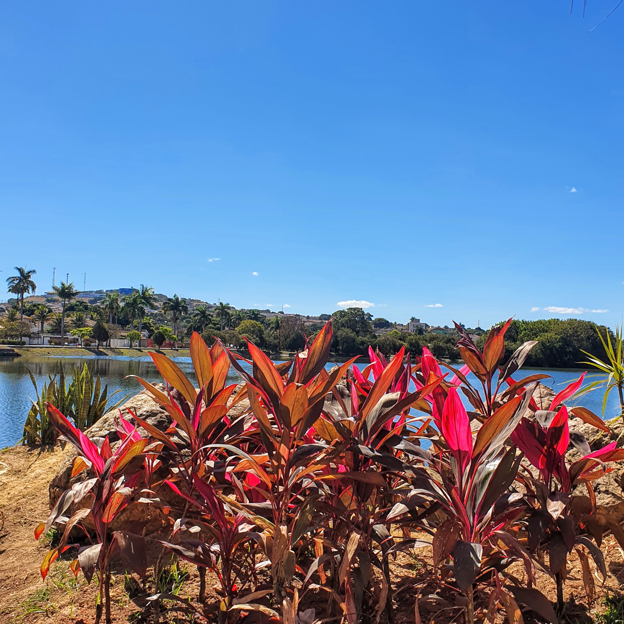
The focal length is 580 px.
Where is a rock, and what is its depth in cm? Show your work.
Position in the image: (110, 430)
Edge pixels: (50, 507), (243, 384)
Apparent size = √((243 - 50)² + (507 - 384)²) = 229 px
Real size ≈ 116.4 cm
Depth = focal length · real size / apparent size = 580 · 116.4 / 229 = 294.8 cm
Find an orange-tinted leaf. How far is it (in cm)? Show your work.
Position in the image: (382, 383)
Edge pixels: (362, 417), (404, 347)
Apparent size = √((404 - 362)² + (417 - 347)²) = 82 px
Real size ≈ 27.5 cm
Depth = focal length · real size / apparent size = 580 · 27.5 / 82 = 194.5 cm
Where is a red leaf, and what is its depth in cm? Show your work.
Position in the image: (457, 429)
Edge pixels: (450, 388), (462, 472)
Apparent size = √((462 - 450)² + (472 - 388)²) = 85 px
Real size ≈ 26.4 cm
Depth = focal length · real size / apparent size = 580 · 26.4 / 85 = 180.1 cm
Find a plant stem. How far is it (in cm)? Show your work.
Position in the image: (560, 593)
Edge pixels: (558, 572), (560, 615)
Apparent size = √((560 - 558)² + (615 - 572)²) = 43 px
Real size ≈ 15.0 cm
Depth = focal length · real size / apparent size = 580 · 15.0 / 43 = 202.3 cm
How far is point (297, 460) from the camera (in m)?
1.84
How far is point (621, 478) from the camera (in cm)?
253.8
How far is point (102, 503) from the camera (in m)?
2.00
